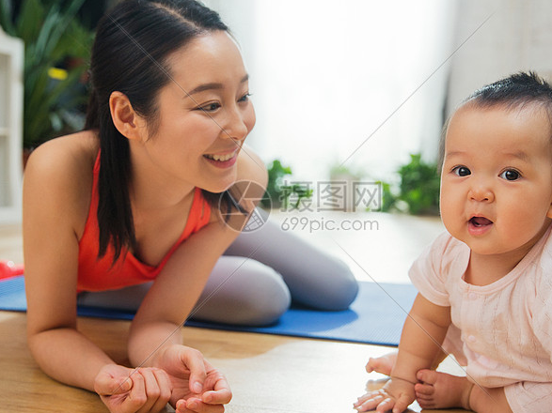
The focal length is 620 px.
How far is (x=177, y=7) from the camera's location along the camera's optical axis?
0.71m

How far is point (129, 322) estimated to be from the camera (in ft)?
3.47

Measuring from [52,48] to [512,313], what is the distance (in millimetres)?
2590

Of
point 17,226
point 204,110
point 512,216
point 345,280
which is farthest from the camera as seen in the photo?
point 17,226

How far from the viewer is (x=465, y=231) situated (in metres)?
0.57

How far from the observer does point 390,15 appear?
291 centimetres

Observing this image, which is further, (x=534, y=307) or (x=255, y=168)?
(x=255, y=168)

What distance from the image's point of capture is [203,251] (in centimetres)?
89

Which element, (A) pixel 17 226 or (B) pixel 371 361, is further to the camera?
(A) pixel 17 226

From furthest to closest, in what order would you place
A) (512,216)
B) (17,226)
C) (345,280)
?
(17,226) → (345,280) → (512,216)

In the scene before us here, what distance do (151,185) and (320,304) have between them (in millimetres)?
484

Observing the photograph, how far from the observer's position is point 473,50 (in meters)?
0.72

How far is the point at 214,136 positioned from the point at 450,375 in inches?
14.6

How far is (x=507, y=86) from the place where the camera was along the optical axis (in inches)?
22.2

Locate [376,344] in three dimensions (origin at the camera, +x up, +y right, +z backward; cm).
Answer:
(-21, 15, -93)

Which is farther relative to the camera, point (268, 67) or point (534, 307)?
point (268, 67)

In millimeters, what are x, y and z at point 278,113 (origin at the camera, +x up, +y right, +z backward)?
(209, 7, -1393)

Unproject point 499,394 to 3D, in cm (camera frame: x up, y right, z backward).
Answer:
(-20, 23, -65)

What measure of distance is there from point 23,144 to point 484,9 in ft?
7.65

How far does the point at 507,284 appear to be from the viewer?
594 millimetres

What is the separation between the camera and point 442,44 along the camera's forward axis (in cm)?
295

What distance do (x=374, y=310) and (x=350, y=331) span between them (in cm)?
17

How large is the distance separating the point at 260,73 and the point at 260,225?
0.88 ft
